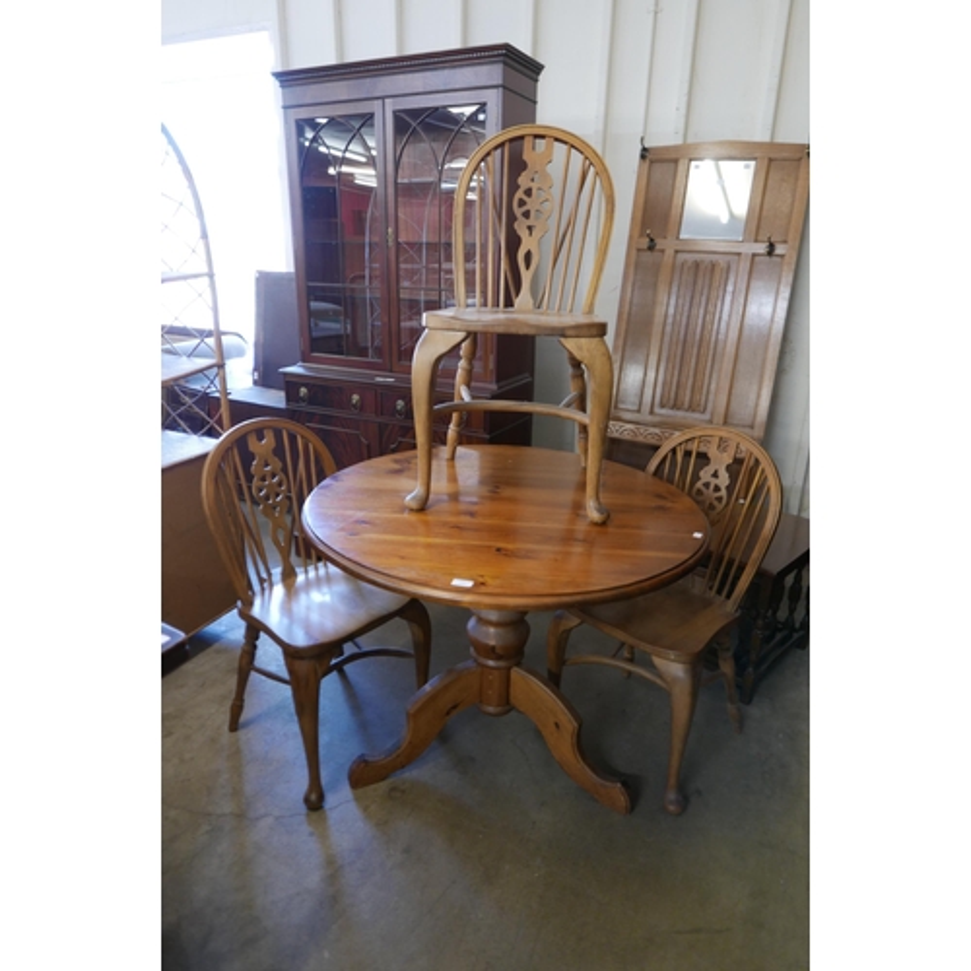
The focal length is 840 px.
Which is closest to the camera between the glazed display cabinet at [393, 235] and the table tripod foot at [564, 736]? It looks like the table tripod foot is nearer.
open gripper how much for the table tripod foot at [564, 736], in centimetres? Best guess: 10.1 centimetres.
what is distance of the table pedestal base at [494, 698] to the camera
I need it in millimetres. Estimated at 2169 millimetres.
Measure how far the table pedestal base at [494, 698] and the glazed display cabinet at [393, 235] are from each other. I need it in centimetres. Close to 167.6 centimetres.
